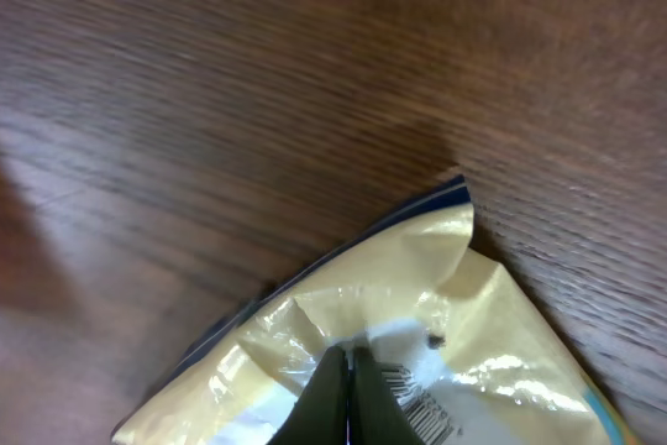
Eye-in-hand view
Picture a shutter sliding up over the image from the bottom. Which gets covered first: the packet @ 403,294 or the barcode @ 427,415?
the barcode
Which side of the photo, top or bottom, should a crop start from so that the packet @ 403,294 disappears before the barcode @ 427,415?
top
